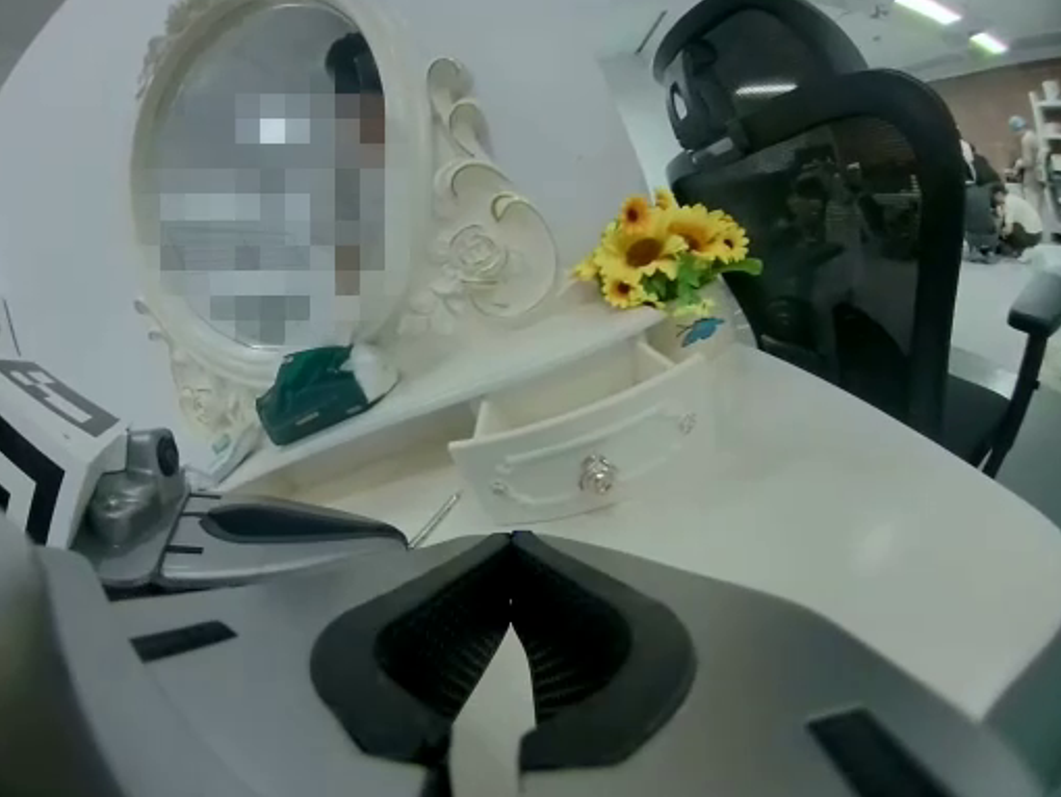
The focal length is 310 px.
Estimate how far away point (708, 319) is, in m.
0.236
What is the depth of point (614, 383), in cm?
27.7
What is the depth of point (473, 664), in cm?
7.7
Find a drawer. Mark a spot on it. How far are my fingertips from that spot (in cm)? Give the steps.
Where the fingertips would meet: pixel (492, 528), depth: about 10.7 cm
Drawer: pixel (618, 427), depth: about 17.6 cm
Forward = object depth - fingertip depth = 17.6 - 10.7 = 6.9 cm
Right of the fingertips: about 6.9 cm
Down from the fingertips: about -2.6 cm
Total distance = sqrt(forward^2 + right^2 + down^2) = sqrt(6.9^2 + 6.9^2 + (-2.6)^2) = 10.1 cm
